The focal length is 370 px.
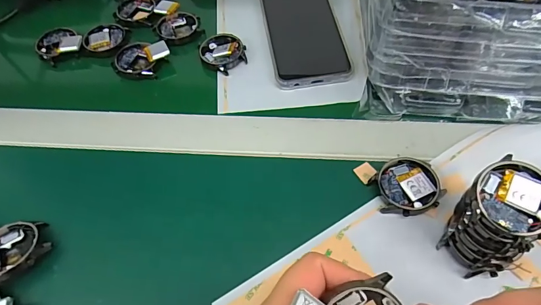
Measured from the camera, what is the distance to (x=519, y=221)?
22.0 centimetres

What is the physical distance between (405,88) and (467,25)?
0.206ft

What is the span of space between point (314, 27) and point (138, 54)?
19.0 centimetres

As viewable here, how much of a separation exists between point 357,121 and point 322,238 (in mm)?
111

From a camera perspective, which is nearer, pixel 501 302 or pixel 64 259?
pixel 501 302

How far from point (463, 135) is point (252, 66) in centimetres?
20.8

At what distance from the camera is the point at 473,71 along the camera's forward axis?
0.291 meters

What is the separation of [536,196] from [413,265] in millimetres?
88

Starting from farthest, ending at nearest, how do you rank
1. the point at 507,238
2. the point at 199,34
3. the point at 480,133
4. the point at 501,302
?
1. the point at 199,34
2. the point at 480,133
3. the point at 507,238
4. the point at 501,302

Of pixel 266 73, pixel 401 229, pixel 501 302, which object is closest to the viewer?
pixel 501 302

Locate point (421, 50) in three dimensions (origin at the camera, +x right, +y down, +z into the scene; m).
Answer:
(0.121, -0.081, 0.299)

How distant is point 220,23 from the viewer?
1.391ft

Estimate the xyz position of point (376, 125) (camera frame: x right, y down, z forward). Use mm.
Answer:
(93, -23, 327)

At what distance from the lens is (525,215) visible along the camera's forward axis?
0.221m

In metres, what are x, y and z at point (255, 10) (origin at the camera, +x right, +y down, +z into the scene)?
(-0.018, -0.162, 0.429)

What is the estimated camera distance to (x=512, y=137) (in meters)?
0.298

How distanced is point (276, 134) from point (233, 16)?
0.178 meters

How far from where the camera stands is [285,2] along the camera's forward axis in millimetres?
419

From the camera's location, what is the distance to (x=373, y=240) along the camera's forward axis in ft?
0.892

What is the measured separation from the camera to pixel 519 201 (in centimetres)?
22.3

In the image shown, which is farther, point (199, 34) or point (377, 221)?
point (199, 34)

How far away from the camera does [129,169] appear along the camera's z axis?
31.6 centimetres

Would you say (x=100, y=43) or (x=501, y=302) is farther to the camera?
(x=100, y=43)
